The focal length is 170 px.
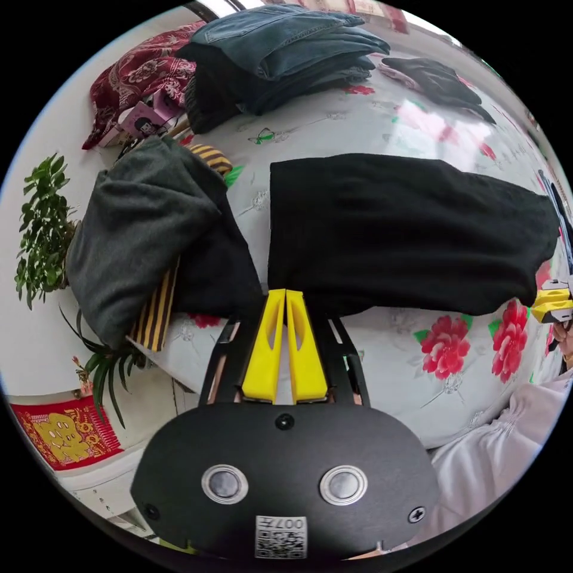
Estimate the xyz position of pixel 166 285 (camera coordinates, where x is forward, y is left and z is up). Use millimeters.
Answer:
(183, 157, 8)

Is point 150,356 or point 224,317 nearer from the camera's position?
point 224,317

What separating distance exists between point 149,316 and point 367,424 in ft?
0.866

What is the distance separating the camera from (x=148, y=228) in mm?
134

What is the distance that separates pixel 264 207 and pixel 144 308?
21.8 centimetres

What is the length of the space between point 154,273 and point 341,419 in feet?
0.664

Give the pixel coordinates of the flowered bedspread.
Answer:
(453, 363)

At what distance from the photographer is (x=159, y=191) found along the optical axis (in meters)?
0.129

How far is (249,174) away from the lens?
220mm

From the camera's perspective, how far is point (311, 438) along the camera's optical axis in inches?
1.60

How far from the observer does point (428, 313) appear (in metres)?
0.151

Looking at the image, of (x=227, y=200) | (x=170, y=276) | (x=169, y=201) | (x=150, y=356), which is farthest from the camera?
(x=150, y=356)

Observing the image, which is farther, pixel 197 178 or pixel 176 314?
pixel 176 314

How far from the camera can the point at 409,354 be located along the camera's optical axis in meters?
0.153

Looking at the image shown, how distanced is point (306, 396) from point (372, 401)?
0.157 meters

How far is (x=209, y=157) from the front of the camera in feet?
0.543

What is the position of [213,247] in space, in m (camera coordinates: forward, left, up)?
(0.194, 0.094, 0.055)

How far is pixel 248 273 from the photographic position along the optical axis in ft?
0.600

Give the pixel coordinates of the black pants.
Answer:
(394,233)
